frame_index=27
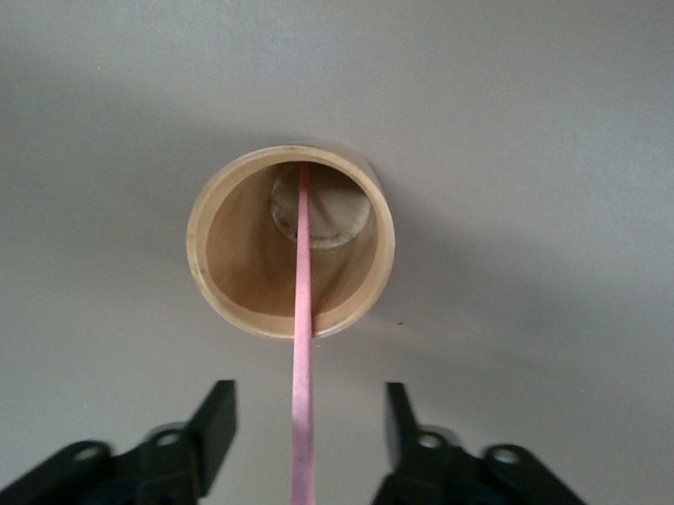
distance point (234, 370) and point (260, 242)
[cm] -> 14.1
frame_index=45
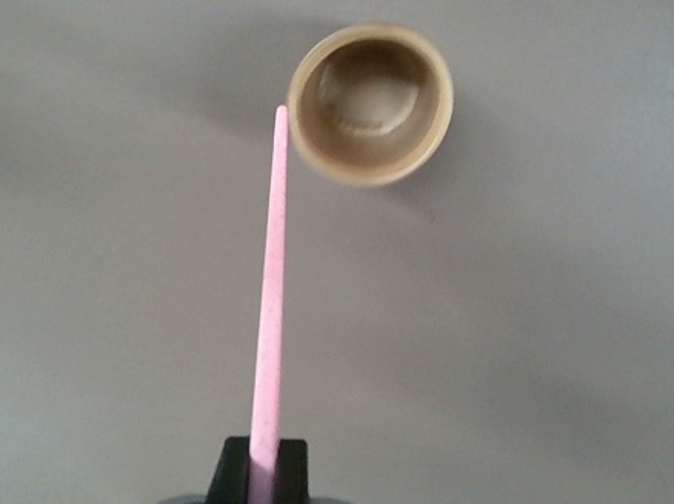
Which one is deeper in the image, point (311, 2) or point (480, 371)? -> point (480, 371)
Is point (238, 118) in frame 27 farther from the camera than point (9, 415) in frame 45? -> No
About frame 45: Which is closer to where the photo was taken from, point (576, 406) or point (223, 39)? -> point (223, 39)
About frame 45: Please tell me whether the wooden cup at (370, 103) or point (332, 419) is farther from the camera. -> point (332, 419)
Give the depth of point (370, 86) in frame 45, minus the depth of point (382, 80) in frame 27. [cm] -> 15.1
